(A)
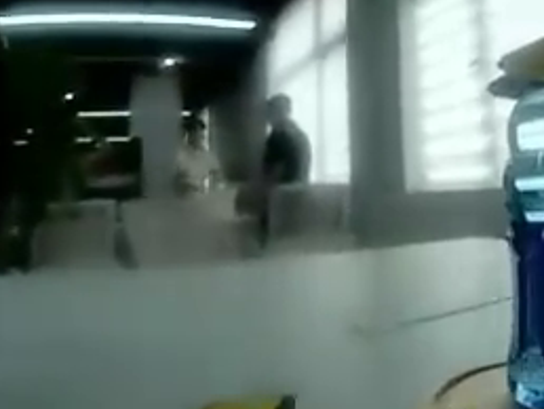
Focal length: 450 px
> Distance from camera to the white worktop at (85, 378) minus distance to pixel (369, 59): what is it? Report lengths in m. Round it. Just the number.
-2.4
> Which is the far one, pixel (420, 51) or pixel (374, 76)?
pixel (374, 76)
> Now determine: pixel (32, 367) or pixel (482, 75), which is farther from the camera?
pixel (482, 75)
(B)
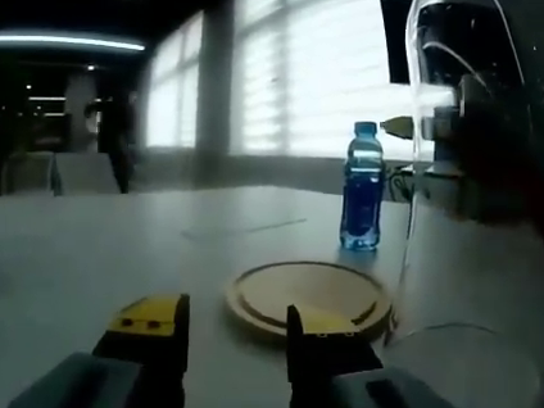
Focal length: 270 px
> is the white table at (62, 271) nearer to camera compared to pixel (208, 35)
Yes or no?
Yes
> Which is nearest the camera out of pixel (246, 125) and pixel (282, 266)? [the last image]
pixel (282, 266)
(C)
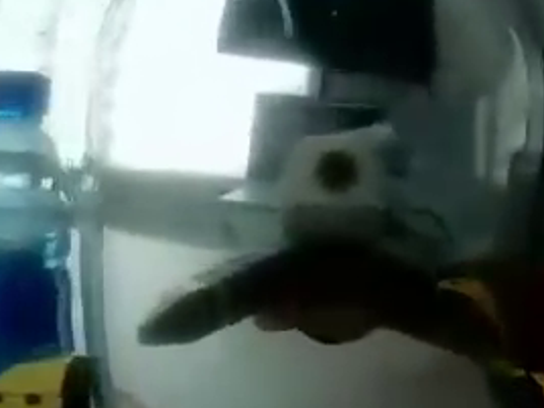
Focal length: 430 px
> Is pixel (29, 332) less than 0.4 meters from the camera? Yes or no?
Yes
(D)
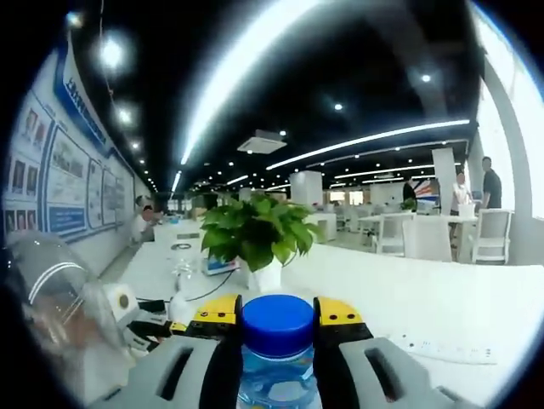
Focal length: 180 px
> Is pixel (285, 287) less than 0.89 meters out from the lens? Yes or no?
Yes
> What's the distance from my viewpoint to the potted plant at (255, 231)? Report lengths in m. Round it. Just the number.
0.5
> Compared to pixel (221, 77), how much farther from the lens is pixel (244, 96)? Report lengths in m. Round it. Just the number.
0.5
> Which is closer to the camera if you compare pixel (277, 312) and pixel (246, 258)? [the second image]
pixel (277, 312)
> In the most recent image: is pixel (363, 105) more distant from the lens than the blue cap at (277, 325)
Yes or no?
Yes
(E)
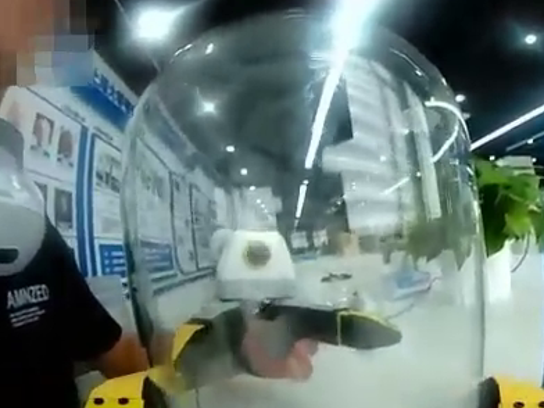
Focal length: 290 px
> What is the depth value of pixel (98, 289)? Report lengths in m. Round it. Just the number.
1.4
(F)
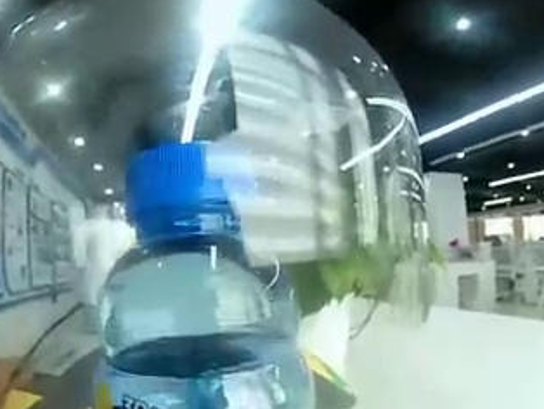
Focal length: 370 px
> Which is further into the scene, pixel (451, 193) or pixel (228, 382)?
pixel (451, 193)
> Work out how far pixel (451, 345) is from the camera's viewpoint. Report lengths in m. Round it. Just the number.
0.6
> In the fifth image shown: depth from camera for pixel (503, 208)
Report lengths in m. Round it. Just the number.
0.4
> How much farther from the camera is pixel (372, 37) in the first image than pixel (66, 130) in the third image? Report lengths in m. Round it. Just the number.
1.0
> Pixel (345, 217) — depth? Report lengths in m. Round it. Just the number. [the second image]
0.4
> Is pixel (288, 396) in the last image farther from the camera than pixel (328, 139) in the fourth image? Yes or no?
No
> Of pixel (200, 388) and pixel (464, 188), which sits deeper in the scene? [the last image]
pixel (464, 188)
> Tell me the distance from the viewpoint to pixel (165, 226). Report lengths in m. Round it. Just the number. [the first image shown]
1.4
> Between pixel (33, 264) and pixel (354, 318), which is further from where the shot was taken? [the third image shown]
pixel (354, 318)
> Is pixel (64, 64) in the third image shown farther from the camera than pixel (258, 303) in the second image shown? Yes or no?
Yes
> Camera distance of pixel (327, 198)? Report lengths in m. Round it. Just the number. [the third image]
0.3
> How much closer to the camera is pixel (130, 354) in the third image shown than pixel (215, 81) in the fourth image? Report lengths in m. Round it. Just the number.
1.5
